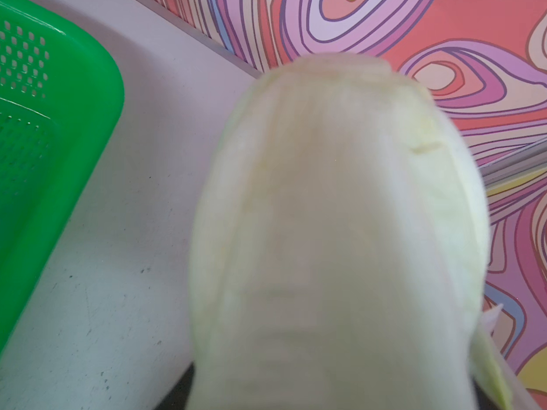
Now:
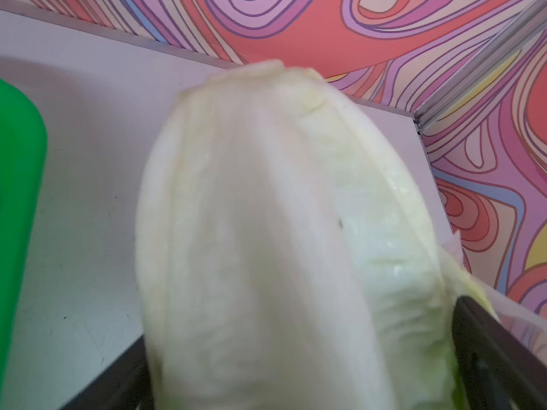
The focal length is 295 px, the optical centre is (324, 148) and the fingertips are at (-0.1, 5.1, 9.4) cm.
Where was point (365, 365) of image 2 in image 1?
out of view
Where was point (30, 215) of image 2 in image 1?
[89, 174]
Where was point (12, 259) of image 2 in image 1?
[63, 209]
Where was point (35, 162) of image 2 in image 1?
[108, 128]
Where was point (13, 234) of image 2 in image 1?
[70, 187]
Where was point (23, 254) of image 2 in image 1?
[72, 207]
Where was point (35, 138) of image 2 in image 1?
[114, 106]
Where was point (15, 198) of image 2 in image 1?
[82, 155]
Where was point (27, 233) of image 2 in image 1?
[82, 190]
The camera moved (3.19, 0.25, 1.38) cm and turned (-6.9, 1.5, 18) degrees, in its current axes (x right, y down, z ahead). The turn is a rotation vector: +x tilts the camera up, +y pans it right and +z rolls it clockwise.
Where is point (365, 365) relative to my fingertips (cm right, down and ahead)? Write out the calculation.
Match in image 1: out of view, so can't triangulate
Depth ~ 6.5 cm
Right of the camera ~ 0.9 cm
Down from the camera ~ 4.5 cm
Offset = (right, down, depth) - fingertips = (0.9, 4.5, 6.5) - (-0.1, 5.1, 9.4) = (1.0, -0.6, -2.9) cm
Between the fingers? no
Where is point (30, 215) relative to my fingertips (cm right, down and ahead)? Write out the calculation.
Match in image 1: (89, 174)
Lens distortion: small
Without the rotation = (89, 174) rotated by (6.9, -1.5, -18) degrees = (95, 212)
Shift in x = 95 - 30 = 65 px
Pixels from centre = 95 - 324 = -229 px
Depth = (focal length * move right - pixels from centre * move ahead) / shift = (295 * 3.19 - (-229) * 1.38) / 65 = (941.05 - (-316.02)) / 65 = 1257.07 / 65 = 19.3 cm
Right of the camera ~ -19.4 cm
Down from the camera ~ 4.2 cm
Offset = (right, down, depth) - fingertips = (-19.4, 4.2, 19.3) - (-0.1, 5.1, 9.4) = (-19.3, -0.9, 9.9) cm
Between the fingers? no
